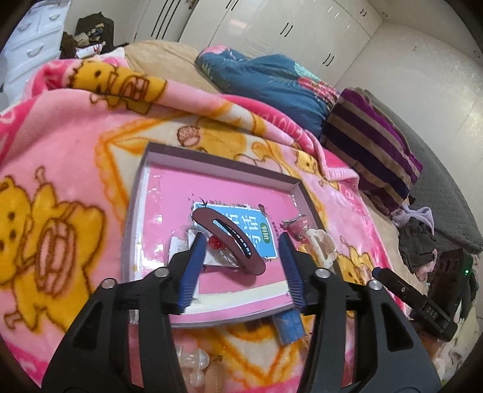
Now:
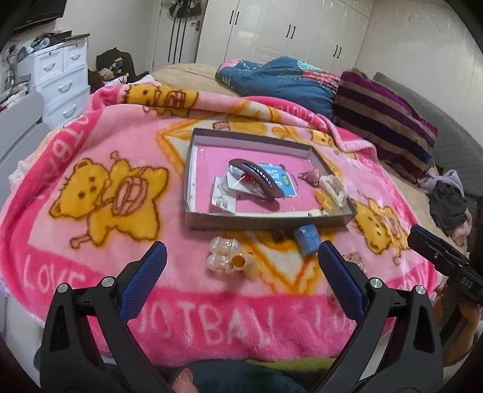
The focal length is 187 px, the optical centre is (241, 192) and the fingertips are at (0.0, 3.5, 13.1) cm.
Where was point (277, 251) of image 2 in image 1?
[250, 341]
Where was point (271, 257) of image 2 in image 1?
[243, 351]
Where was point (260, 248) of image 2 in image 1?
[230, 341]
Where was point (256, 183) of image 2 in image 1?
[230, 250]
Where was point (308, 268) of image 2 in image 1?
[284, 354]
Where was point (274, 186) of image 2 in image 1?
[255, 257]
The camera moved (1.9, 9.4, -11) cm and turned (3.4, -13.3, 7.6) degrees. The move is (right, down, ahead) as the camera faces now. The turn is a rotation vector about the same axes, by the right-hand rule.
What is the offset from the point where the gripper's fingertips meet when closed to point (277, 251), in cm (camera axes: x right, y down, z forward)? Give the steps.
Same point in image 1: (250, 341)
Lens distortion: too large to triangulate
Estimated depth ≈ 25.6 cm
Right of the camera ≈ 5.2 cm
Down from the camera ≈ 8.4 cm
From the fingertips = (right, down, depth) - fingertips = (5.2, 8.4, 25.6) - (0.0, 3.5, 13.1) = (5.2, 4.9, 12.5) cm
Between the fingers? no
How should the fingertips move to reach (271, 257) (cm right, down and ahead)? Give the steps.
Same point in image 1: (243, 351)
Lens distortion: too large to triangulate
Estimated depth ≈ 24.6 cm
Right of the camera ≈ 4.1 cm
Down from the camera ≈ 9.0 cm
From the fingertips = (right, down, depth) - fingertips = (4.1, 9.0, 24.6) - (0.0, 3.5, 13.1) = (4.1, 5.5, 11.5) cm
Between the fingers? no
